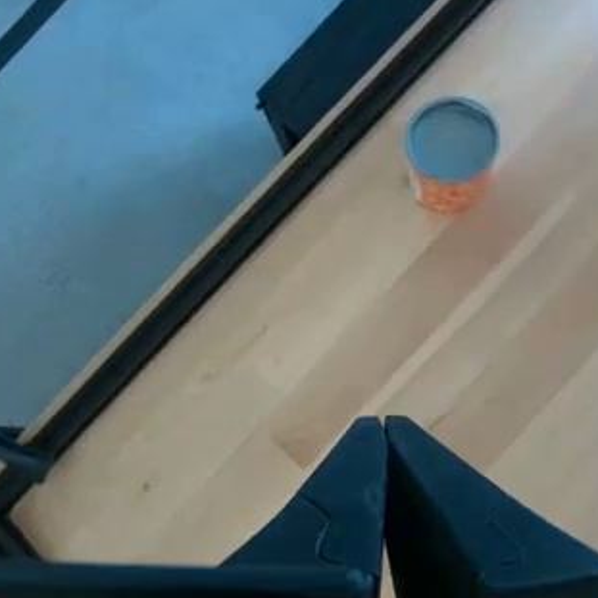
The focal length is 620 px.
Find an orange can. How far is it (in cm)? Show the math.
Position in the image: (454, 129)
Endpoints: (452, 97), (452, 212)
Apparent size = 212 − 97 = 115 px
Physical size ≈ 8.1 cm
Distance from the camera = focal length × physical size / apparent size = 620 × 8.1 / 115 = 43.7 cm
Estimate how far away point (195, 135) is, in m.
1.484
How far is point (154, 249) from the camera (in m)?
1.440
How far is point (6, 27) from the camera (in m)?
1.639
